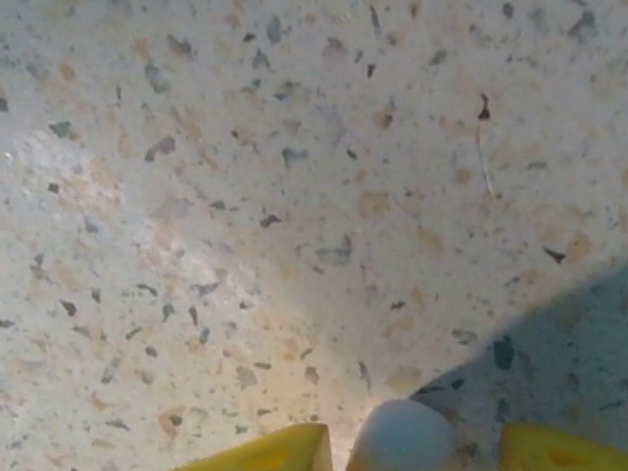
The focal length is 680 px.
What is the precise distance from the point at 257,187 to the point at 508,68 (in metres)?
0.036

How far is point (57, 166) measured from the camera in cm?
9.7

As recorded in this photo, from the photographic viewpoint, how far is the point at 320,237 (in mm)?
93

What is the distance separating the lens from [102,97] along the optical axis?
0.092 metres

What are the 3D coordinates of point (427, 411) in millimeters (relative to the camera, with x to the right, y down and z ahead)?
(16, 24, 93)

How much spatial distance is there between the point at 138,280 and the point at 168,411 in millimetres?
22

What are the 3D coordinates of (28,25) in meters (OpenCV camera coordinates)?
(-0.037, -0.027, 0.091)

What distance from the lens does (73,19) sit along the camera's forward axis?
0.294 ft

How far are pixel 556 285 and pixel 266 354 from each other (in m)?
0.043

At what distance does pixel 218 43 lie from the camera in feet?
0.284

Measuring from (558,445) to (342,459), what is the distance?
0.119 ft

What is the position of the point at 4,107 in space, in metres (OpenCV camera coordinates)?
(-0.041, -0.017, 0.096)

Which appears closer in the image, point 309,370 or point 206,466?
point 206,466

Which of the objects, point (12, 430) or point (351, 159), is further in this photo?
point (12, 430)

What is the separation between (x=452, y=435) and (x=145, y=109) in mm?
61

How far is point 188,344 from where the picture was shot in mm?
103

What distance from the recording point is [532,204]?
8.5 cm

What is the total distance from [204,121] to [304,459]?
0.145ft

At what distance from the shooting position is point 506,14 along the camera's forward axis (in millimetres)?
78

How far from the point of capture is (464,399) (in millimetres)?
97

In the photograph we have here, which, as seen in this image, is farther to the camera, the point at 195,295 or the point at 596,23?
the point at 195,295
